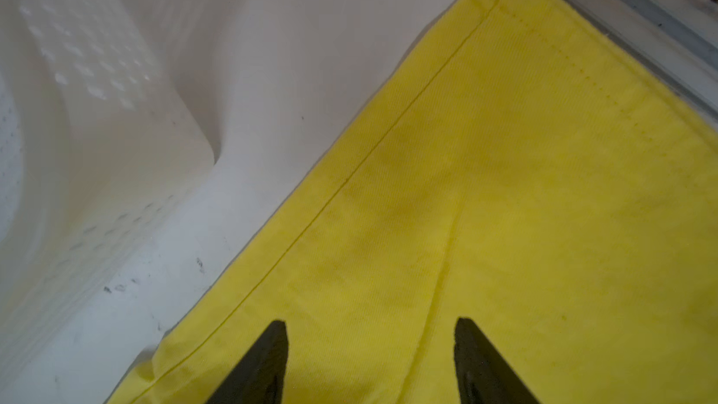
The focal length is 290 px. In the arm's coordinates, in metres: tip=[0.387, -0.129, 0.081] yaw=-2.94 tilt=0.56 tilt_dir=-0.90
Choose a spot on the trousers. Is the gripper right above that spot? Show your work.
Trousers: pixel (530, 210)
Where the gripper would land: (398, 279)
Gap right in the image ≈ 0.063 m
Gap up in the image ≈ 0.036 m
Image right, in the arm's axes = (cos(yaw), sin(yaw)) = (cos(-2.94), sin(-2.94)) = (-0.980, -0.200)
Image up, in the arm's axes = (-sin(yaw), cos(yaw)) = (0.200, -0.980)
Move = gap right × image right + gap up × image up = 0.063 × (-0.980, -0.200) + 0.036 × (0.200, -0.980) = (-0.055, -0.048) m
New position = tip + move = (0.387, -0.129) + (-0.055, -0.048) = (0.332, -0.177) m
Distance to move = √((-0.055)² + (-0.048)²) = 0.073 m
Lined up (within 0.02 m)? 0.073 ≥ 0.02, so no
